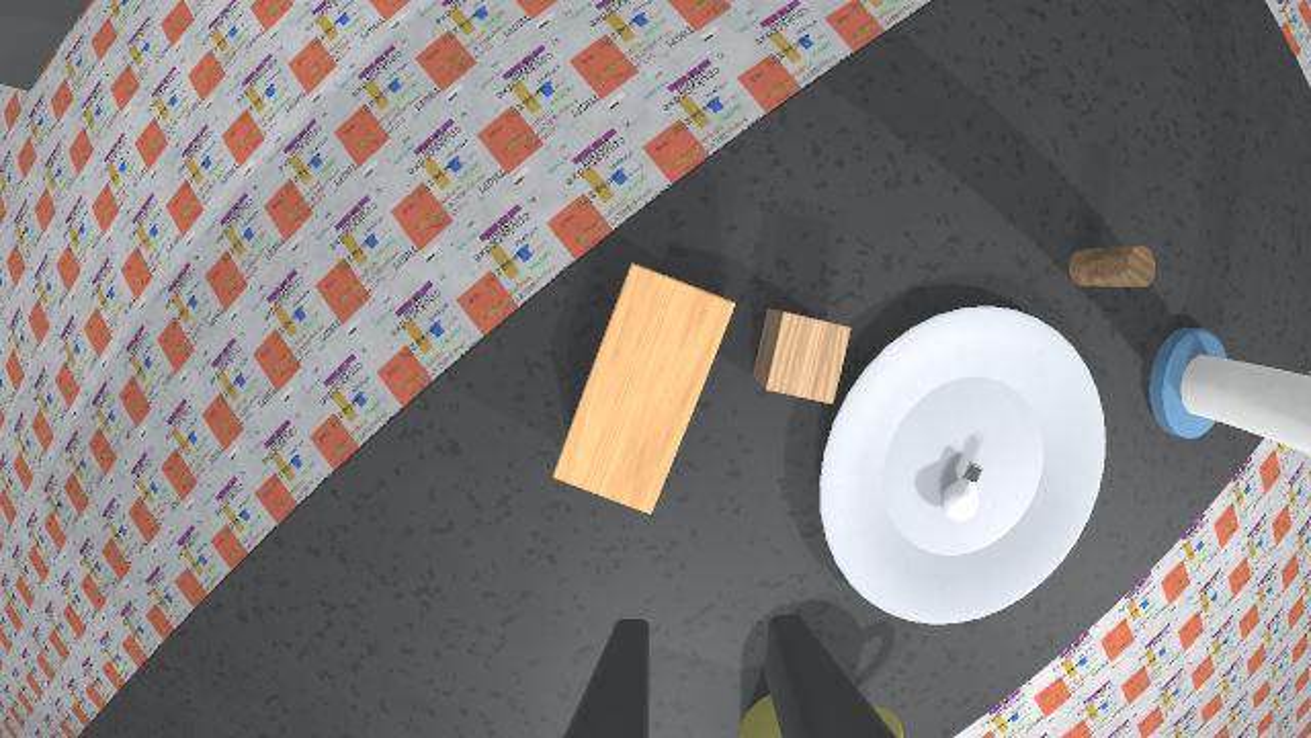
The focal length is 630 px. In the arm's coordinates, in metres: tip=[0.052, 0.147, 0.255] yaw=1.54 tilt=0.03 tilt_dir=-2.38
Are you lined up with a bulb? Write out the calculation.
Bulb: at (961, 495)
Going straight down, the gripper lands at: (683, 419)
Error right in the image ≈ 0.190 m
Error up in the image ≈ -0.064 m
Image right, in the arm's axes = (cos(yaw), sin(yaw)) = (cos(1.54), sin(1.54)) = (0.031, 1.000)
Image up, in the arm's axes = (-sin(yaw), cos(yaw)) = (-1.000, 0.031)
Move = error right × image right + error up × image up = 0.190 × (0.031, 1.000) + (-0.064) × (-1.000, 0.031) = (0.070, 0.188) m
Target = tip + move = (0.052, 0.147) + (0.070, 0.188) = (0.122, 0.335) m
Length of the move = √(0.070² + 0.188²) = 0.201 m
Lined up (within 0.02 m)? 0.201 ≥ 0.02, so no
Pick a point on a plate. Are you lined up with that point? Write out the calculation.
Plate: at (928, 441)
Going straight down, the gripper lands at: (683, 419)
Error right in the image ≈ 0.171 m
Error up in the image ≈ -0.032 m
Image right, in the arm's axes = (cos(yaw), sin(yaw)) = (cos(1.54), sin(1.54)) = (0.031, 1.000)
Image up, in the arm's axes = (-sin(yaw), cos(yaw)) = (-1.000, 0.031)
Move = error right × image right + error up × image up = 0.171 × (0.031, 1.000) + (-0.032) × (-1.000, 0.031) = (0.037, 0.170) m
Target = tip + move = (0.052, 0.147) + (0.037, 0.170) = (0.089, 0.317) m
Length of the move = √(0.037² + 0.170²) = 0.174 m
Lined up (within 0.02 m)? 0.174 ≥ 0.02, so no
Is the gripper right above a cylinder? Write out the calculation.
Cylinder: at (1113, 267)
Going straight down, the gripper lands at: (683, 419)
Error right in the image ≈ 0.287 m
Error up in the image ≈ 0.092 m
Image right, in the arm's axes = (cos(yaw), sin(yaw)) = (cos(1.54), sin(1.54)) = (0.031, 1.000)
Image up, in the arm's axes = (-sin(yaw), cos(yaw)) = (-1.000, 0.031)
Move = error right × image right + error up × image up = 0.287 × (0.031, 1.000) + 0.092 × (-1.000, 0.031) = (-0.083, 0.290) m
Target = tip + move = (0.052, 0.147) + (-0.083, 0.290) = (-0.031, 0.437) m
Length of the move = √((-0.083)² + 0.290²) = 0.302 m
Lined up (within 0.02 m)? 0.302 ≥ 0.02, so no
